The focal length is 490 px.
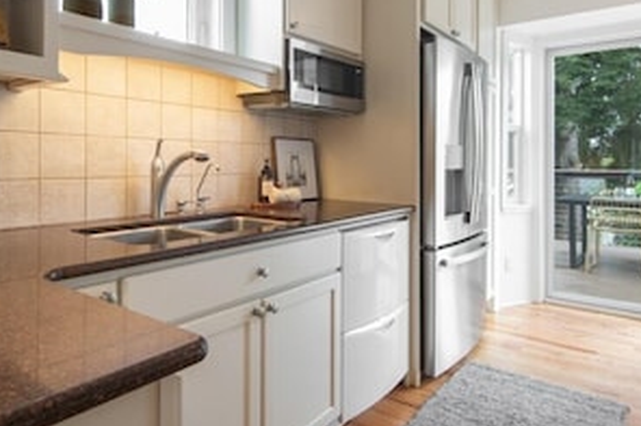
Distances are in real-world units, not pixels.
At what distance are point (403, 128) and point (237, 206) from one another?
35.5 inches

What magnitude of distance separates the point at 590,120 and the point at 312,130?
90.5 inches

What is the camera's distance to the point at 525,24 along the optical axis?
134 inches

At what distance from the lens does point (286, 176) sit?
2.49 m

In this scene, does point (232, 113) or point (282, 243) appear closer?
point (282, 243)

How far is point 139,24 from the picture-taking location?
184cm

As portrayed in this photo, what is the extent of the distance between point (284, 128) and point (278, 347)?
1257 mm

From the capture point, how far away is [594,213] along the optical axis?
12.4 feet

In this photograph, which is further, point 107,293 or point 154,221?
point 154,221

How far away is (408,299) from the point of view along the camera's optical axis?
2.45 meters

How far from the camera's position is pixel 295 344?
173cm

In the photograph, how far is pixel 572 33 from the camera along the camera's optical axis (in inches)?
143

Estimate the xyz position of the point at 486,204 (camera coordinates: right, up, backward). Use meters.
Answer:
(1.00, 0.08, -3.00)

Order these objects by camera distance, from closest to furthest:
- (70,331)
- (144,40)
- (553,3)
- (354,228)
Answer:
(70,331), (144,40), (354,228), (553,3)

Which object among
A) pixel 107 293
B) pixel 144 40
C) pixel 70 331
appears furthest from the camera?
pixel 144 40

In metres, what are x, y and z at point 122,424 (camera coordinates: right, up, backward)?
(-0.24, -0.25, -0.60)

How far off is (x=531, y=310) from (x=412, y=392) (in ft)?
5.59

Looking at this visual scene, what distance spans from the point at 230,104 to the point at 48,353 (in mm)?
1778

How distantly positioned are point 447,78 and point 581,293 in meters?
2.35

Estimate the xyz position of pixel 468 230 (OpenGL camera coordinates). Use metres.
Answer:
(0.82, -0.07, -2.76)

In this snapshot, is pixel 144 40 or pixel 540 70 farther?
pixel 540 70

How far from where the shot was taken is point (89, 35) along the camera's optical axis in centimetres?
144

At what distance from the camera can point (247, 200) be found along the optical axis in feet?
7.75
